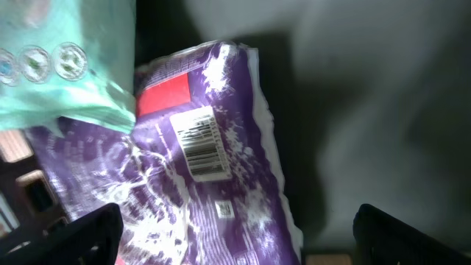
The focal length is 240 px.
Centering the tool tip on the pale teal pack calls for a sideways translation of 7.1 cm left.
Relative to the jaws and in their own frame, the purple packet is 2.2 cm left, 0.4 cm up and 2.4 cm forward.
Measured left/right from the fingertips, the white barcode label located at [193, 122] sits 1.8 cm left.
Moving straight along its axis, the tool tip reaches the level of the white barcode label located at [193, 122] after 2.7 cm.
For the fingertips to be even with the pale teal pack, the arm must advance 3.7 cm.
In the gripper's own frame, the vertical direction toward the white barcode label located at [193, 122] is up.
